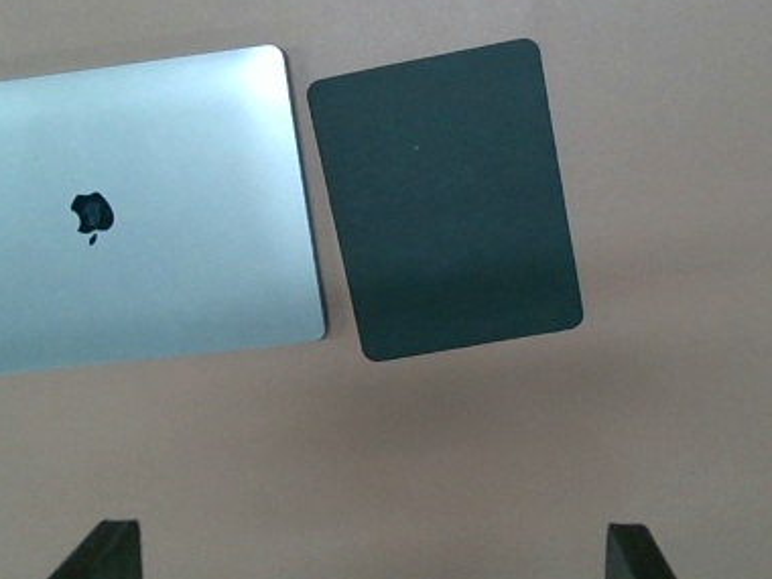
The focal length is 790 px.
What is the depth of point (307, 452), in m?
0.59
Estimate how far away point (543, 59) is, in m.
0.53
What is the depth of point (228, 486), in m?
0.60
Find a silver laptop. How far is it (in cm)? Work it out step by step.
Position in the image: (108, 214)
Endpoints: (77, 71), (117, 361)
Span in pixels = sqrt((117 - 77)^2 + (361 - 71)^2) = 293 px
True span: about 21.0 cm
Depth = focal length * true span / span in pixels = 790 * 21.0 / 293 = 56.6 cm
